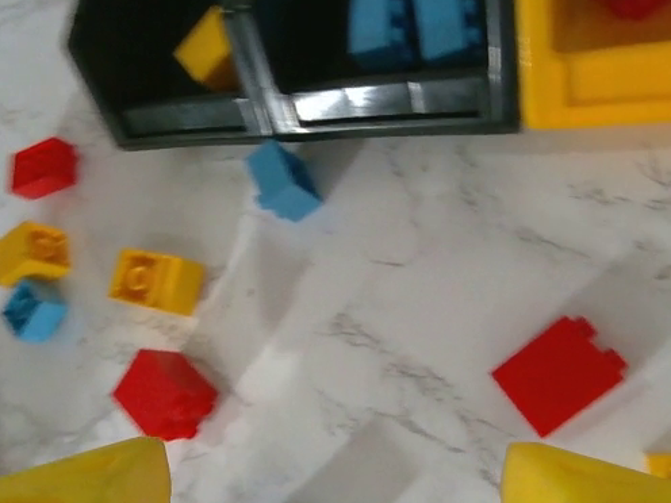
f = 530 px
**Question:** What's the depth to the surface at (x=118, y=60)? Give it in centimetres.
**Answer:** 31.4 cm

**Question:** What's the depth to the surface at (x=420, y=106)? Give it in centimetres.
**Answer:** 23.3 cm

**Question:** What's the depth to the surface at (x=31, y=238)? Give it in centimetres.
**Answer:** 35.4 cm

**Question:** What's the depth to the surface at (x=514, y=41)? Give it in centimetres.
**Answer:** 19.9 cm

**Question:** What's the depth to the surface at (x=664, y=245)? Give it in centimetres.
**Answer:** 21.0 cm

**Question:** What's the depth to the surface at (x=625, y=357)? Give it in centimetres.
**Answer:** 20.7 cm

